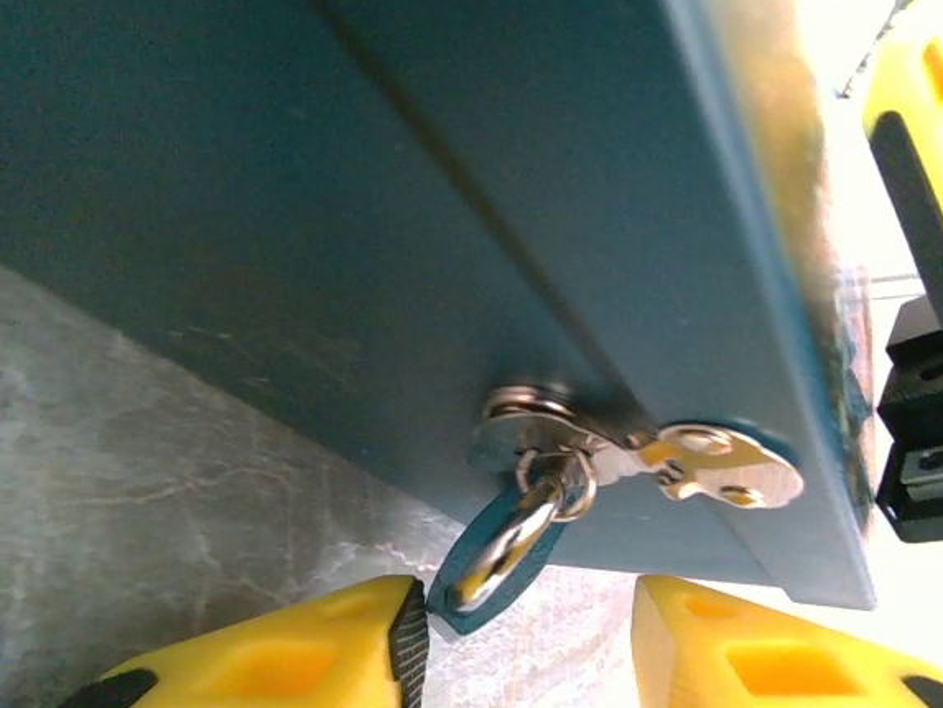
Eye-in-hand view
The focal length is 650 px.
Q1. What is the lateral distance, with direction, from the gripper tips to the swirl-patterned blue box at 329,185?
A1. left 1.5 cm

Q2. How far are the gripper fingertips from the padlock at 494,563?
A2. roughly 1.8 cm

Q3. Are my finger tips less than 2 cm off from the flat silvery key at 724,465? (Y/N)
A3. N

Q4. How far into the scene is the swirl-patterned blue box at 329,185, counting from the camera?
A4. roughly 4.7 cm

Q5. Going by the picture from the wrist, should the gripper shift up or shift down to point at the swirl-patterned blue box at 329,185?
A5. up

